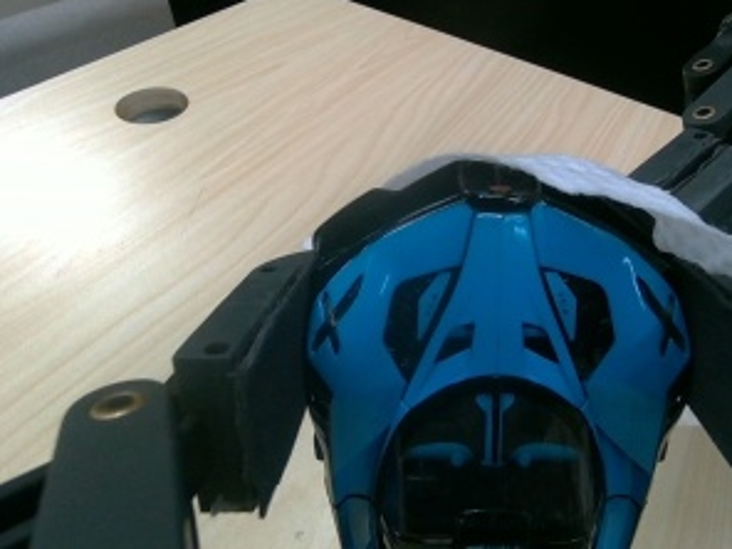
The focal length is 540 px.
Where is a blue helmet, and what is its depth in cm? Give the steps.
Pixel: (495, 337)
Edges: (307, 353), (688, 353)
Apparent span = 688 - 307 = 381 px
Physical span ≈ 6.0 cm
Depth = focal length × physical span / apparent span = 540 × 6.0 / 381 = 8.5 cm
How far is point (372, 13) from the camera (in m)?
0.536
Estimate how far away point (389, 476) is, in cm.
8.0
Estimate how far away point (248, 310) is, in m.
0.077
